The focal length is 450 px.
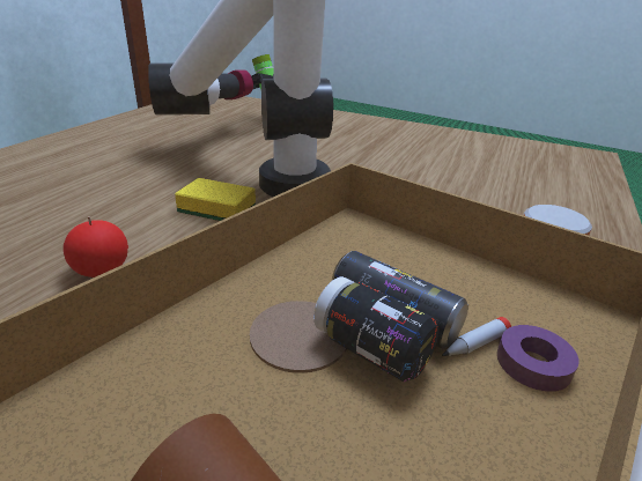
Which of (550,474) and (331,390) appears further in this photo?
(331,390)

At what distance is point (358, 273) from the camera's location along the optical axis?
0.464 meters

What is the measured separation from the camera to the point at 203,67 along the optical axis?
731mm

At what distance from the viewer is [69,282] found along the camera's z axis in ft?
1.667

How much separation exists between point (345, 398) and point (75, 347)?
24.6cm

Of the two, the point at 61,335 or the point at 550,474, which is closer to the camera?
the point at 550,474

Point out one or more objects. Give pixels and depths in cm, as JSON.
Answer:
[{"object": "jar", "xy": [377, 327], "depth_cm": 38.0}, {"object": "sponge", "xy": [214, 199], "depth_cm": 64.0}, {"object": "coaster", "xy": [293, 339], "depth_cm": 43.6}]

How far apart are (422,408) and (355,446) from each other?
0.070 meters

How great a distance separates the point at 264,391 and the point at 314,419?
0.165 ft

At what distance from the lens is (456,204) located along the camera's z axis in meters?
0.582

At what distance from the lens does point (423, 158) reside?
91.2 cm

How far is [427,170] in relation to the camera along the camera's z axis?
85.8 centimetres

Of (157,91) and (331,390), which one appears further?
(157,91)

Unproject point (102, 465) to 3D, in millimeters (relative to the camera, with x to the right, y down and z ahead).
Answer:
(-158, 163, 321)

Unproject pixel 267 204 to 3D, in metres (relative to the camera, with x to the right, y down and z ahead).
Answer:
(-0.065, -0.045, 0.543)

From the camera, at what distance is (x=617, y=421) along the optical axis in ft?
1.161

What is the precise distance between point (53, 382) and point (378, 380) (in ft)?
0.931

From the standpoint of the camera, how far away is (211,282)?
1.680 feet
